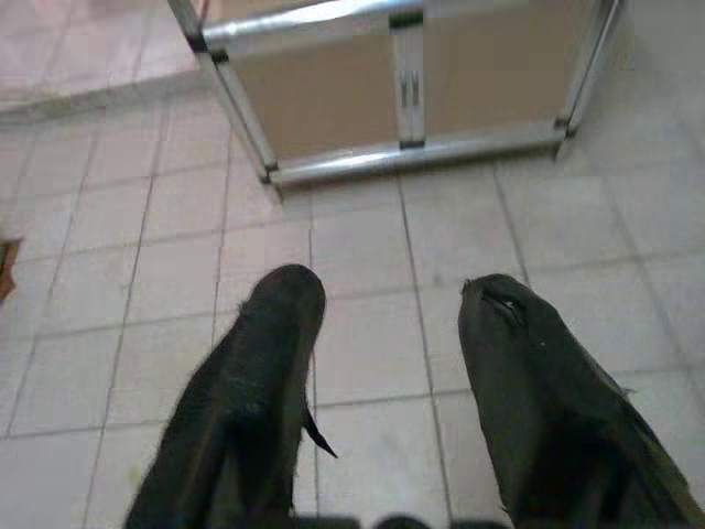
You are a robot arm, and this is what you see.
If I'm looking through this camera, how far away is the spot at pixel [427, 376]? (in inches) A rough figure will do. 30 in
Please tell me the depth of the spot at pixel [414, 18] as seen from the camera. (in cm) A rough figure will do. 64 cm
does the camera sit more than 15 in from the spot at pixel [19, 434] yes
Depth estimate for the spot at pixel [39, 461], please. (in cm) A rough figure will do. 82 cm
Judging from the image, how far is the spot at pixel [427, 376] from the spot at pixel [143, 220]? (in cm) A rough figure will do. 74 cm
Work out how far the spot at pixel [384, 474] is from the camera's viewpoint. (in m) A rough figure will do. 0.71 m
